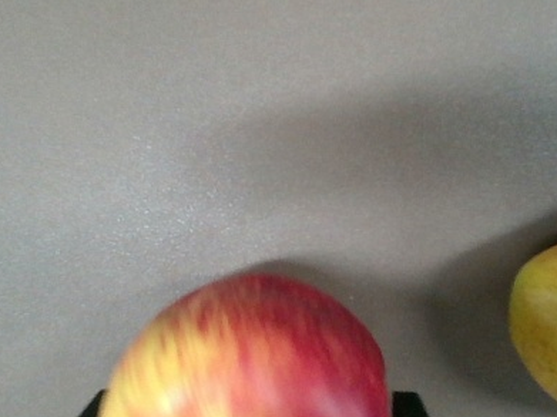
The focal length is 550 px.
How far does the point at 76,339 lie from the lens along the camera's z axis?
7.13 inches

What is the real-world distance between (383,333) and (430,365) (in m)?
0.017

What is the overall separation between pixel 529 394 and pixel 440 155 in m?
0.078

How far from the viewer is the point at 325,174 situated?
0.168 metres

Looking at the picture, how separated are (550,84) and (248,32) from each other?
0.295 feet

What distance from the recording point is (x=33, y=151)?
179 mm

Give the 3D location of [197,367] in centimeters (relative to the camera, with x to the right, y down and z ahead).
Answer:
(-1.6, 3.2, 11.1)

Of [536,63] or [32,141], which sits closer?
[536,63]

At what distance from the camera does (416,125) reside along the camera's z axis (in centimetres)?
16.4

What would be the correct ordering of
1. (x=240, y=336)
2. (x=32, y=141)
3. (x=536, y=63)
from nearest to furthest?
(x=240, y=336)
(x=536, y=63)
(x=32, y=141)

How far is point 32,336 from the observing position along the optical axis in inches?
7.21

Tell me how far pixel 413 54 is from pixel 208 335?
0.102 m

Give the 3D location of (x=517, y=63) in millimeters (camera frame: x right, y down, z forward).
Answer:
(70, -42, 159)

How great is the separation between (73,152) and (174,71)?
0.042 m

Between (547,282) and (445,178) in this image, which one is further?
(445,178)

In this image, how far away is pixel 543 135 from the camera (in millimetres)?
159

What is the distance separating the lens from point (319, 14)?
0.543ft

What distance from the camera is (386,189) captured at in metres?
0.166

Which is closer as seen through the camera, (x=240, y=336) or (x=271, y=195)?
(x=240, y=336)

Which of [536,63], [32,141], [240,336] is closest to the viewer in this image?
[240,336]

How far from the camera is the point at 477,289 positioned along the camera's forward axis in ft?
0.536

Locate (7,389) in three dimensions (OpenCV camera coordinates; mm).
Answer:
(-91, 61, 185)

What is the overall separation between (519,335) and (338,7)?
0.345ft
